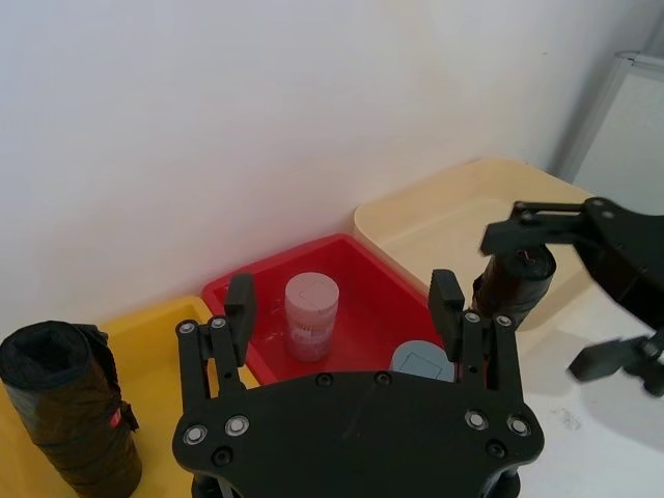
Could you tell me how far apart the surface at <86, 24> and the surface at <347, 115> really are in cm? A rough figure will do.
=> 25 cm
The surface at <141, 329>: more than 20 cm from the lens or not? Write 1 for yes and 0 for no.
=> 1
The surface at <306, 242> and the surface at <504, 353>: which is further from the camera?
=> the surface at <306, 242>
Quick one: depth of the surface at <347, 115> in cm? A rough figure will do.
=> 42 cm
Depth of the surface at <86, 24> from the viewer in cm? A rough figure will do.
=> 23 cm
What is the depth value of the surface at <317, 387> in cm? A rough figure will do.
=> 11 cm
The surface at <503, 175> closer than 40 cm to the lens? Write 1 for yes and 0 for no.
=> 0
